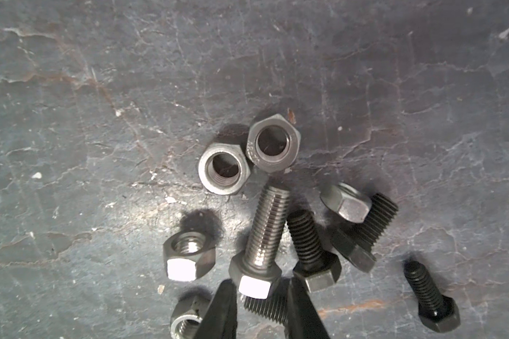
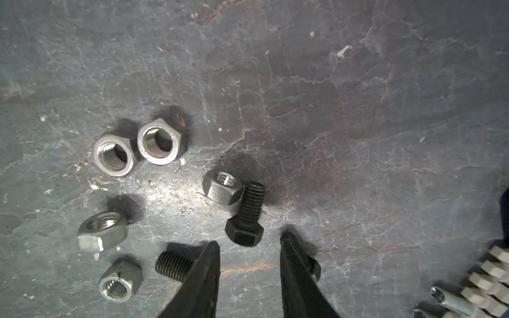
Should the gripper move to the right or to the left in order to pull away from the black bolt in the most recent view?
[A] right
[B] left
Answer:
A
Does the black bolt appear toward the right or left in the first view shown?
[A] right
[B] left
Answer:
A
